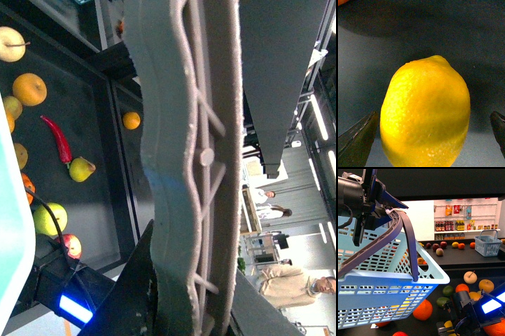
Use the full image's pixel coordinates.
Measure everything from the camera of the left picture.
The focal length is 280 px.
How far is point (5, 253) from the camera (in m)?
0.226
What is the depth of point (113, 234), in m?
0.935
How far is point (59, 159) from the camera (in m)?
0.781
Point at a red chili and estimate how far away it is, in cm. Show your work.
Location: (57, 138)
Edges: (48, 117), (69, 162)
Span in pixels = √((69 − 48)² + (162 − 117)²) = 50 px
Physical span ≈ 13.8 cm
Distance from the camera = focal length × physical span / span in pixels = 280 × 13.8 / 50 = 77.3 cm
